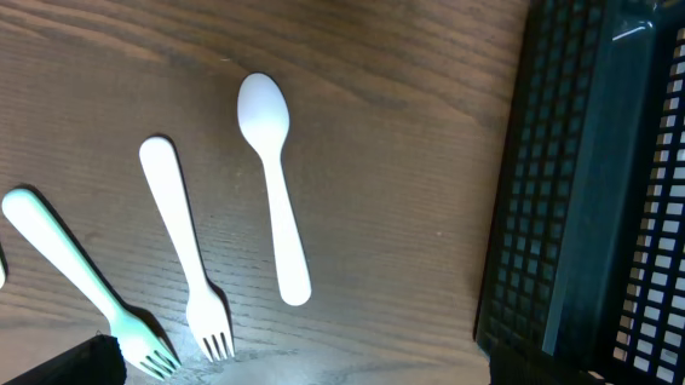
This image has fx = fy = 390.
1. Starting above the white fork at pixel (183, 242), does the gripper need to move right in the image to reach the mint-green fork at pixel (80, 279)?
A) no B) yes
A
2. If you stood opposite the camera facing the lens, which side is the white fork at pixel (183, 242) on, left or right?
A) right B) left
A
